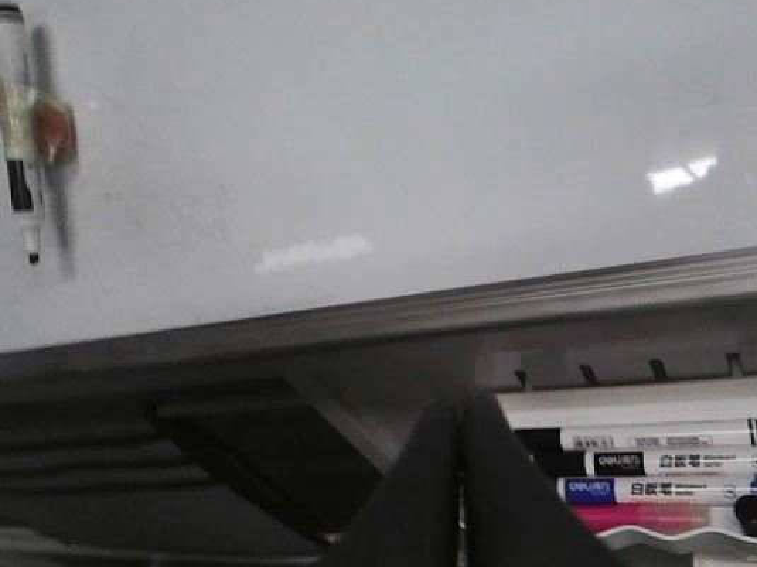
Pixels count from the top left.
* **left or right from the gripper to the marker at pixel <23, 168>:** left
* **gripper move toward the whiteboard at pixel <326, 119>:** 58 mm left, 20 mm up, 222 mm forward
* **the marker at pixel <23, 168> forward distance from tips along the gripper's pointing direction:** 268 mm
